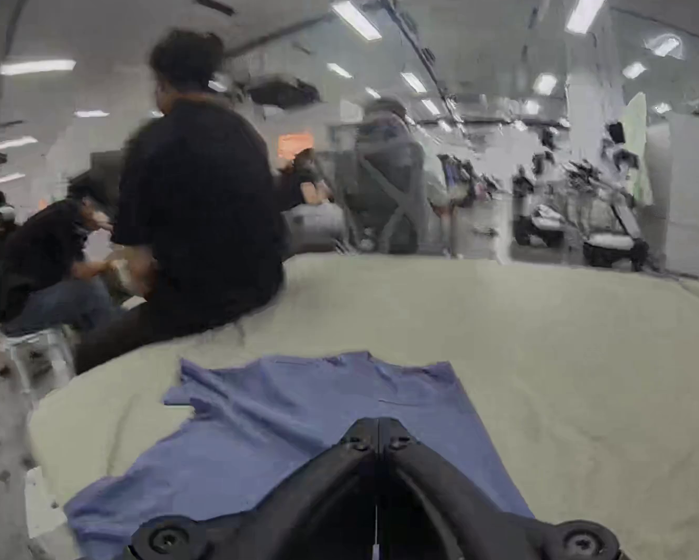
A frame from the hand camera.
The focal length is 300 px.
Operator: From the point at column 169, row 68, how far is the point at column 308, row 40 (cm)?
Robot: 669.3 centimetres
Operator: What's nearer the camera in this picture, the point at column 169, row 68 or the point at column 551, row 282?
Robot: the point at column 169, row 68
Operator: Need depth of the point at column 308, row 40 from the camera. Use cm.
Robot: 525.8 centimetres
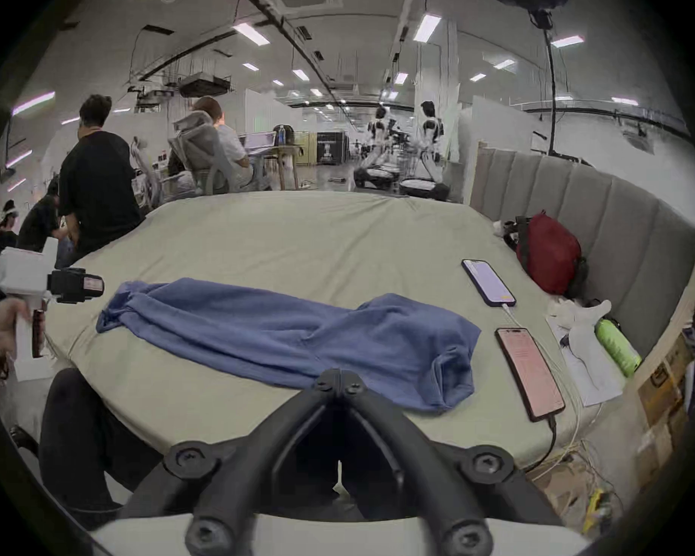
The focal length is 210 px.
Operator: From the point at column 207, row 238, how far is the point at column 460, row 113 (cm)?
Robot: 399.9 centimetres
Operator: What's nearer the camera in this picture, the point at column 179, row 283 or the point at column 442, row 124?
Robot: the point at column 179, row 283
Operator: Need depth of the point at column 355, row 436 from the camera. Use cm.
Robot: 7.0 centimetres
